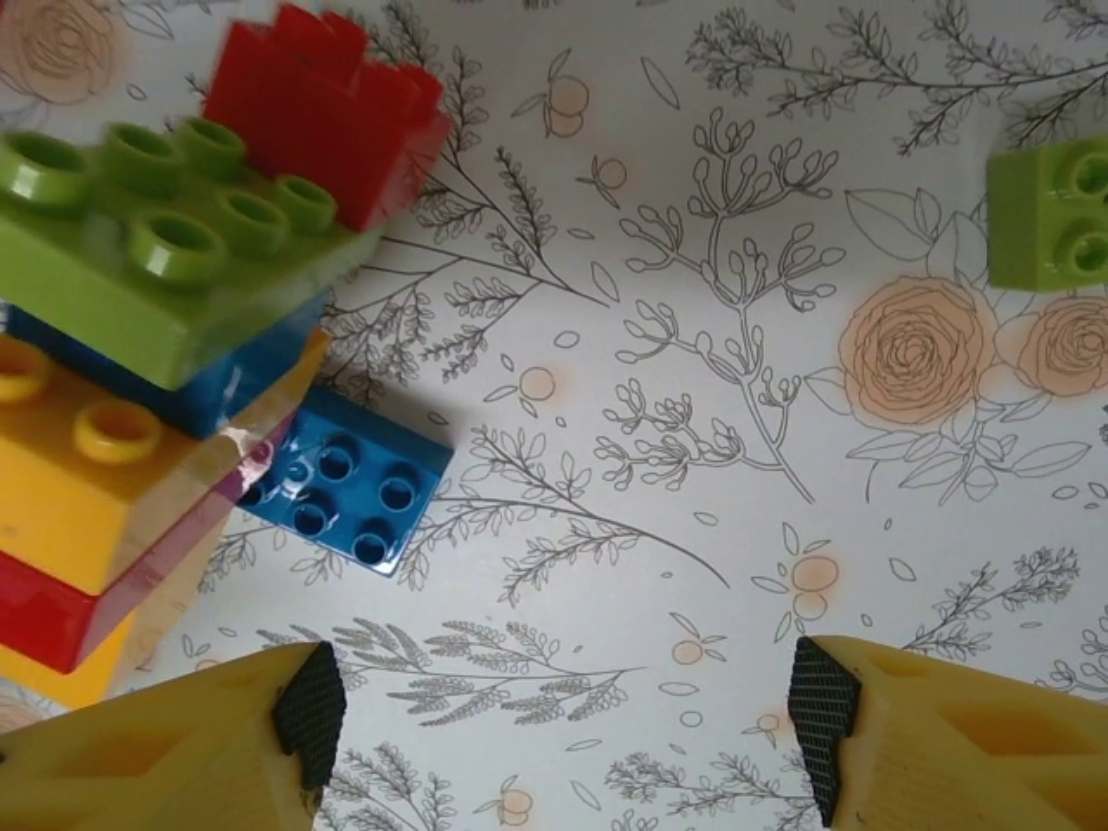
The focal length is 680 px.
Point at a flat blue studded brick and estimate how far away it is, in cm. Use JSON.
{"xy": [348, 494], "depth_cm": 16.4}
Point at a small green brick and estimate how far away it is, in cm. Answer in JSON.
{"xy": [1048, 215], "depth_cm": 14.6}
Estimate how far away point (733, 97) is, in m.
0.158
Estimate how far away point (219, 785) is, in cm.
6.3
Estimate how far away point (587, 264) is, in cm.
16.8
